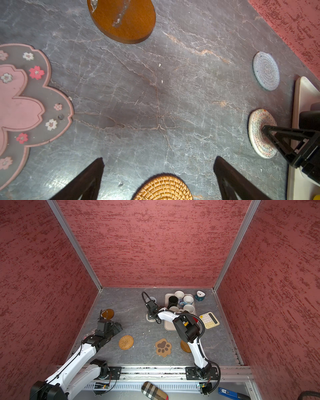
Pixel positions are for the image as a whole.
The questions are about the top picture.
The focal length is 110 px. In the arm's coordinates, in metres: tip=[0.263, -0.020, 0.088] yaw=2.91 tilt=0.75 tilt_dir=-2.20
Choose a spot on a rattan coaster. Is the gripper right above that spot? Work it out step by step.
Rattan coaster: at (164, 187)
Where the gripper would land: (139, 147)
Gap right in the image ≈ 0.037 m
Gap up in the image ≈ -0.054 m
Image right, in the arm's axes = (cos(yaw), sin(yaw)) = (cos(2.91), sin(2.91)) = (-0.973, 0.230)
Image up, in the arm's axes = (-sin(yaw), cos(yaw)) = (-0.230, -0.973)
Move = gap right · image right + gap up · image up = 0.037 · (-0.973, 0.230) + (-0.054) · (-0.230, -0.973) = (-0.024, 0.061) m
New position = tip + move = (0.263, -0.020) + (-0.024, 0.061) = (0.239, 0.041) m
Distance to move = √((-0.024)² + 0.061²) = 0.066 m
Lined up (within 0.02 m)? 0.066 ≥ 0.02, so no
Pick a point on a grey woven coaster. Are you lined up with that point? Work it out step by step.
Grey woven coaster: at (265, 70)
Where the gripper would land: (139, 147)
Gap right in the image ≈ 0.342 m
Gap up in the image ≈ 0.165 m
Image right, in the arm's axes = (cos(yaw), sin(yaw)) = (cos(2.91), sin(2.91)) = (-0.973, 0.230)
Image up, in the arm's axes = (-sin(yaw), cos(yaw)) = (-0.230, -0.973)
Move = gap right · image right + gap up · image up = 0.342 · (-0.973, 0.230) + 0.165 · (-0.230, -0.973) = (-0.371, -0.082) m
New position = tip + move = (0.263, -0.020) + (-0.371, -0.082) = (-0.108, -0.102) m
Distance to move = √((-0.371)² + (-0.082)²) = 0.380 m
Lined up (within 0.02 m)? 0.380 ≥ 0.02, so no
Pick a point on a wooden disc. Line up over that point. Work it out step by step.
Wooden disc: at (121, 18)
Where the gripper would land: (139, 147)
Gap right in the image ≈ -0.037 m
Gap up in the image ≈ 0.188 m
Image right, in the arm's axes = (cos(yaw), sin(yaw)) = (cos(2.91), sin(2.91)) = (-0.973, 0.230)
Image up, in the arm's axes = (-sin(yaw), cos(yaw)) = (-0.230, -0.973)
Move = gap right · image right + gap up · image up = -0.037 · (-0.973, 0.230) + 0.188 · (-0.230, -0.973) = (-0.007, -0.191) m
New position = tip + move = (0.263, -0.020) + (-0.007, -0.191) = (0.256, -0.211) m
Distance to move = √((-0.007)² + (-0.191)²) = 0.191 m
Lined up before moving (within 0.02 m)? 0.191 ≥ 0.02, so no
